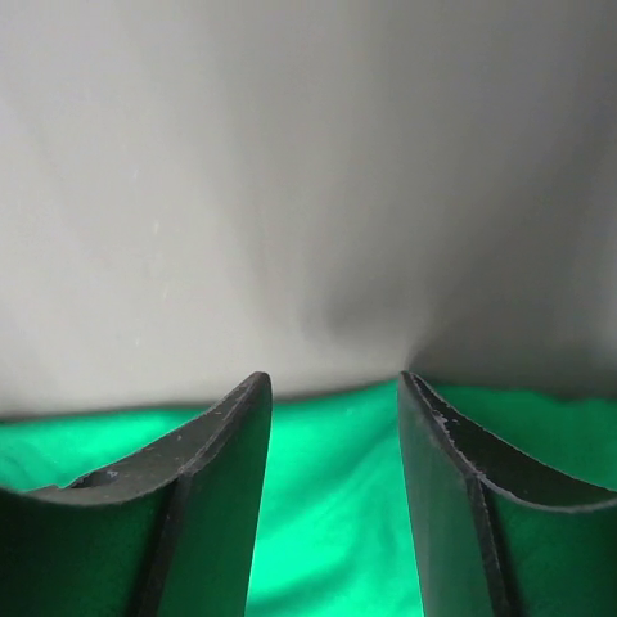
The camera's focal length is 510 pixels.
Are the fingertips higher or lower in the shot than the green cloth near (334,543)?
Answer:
higher
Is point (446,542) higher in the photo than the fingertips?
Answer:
no
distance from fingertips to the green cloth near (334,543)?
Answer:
roughly 97 mm
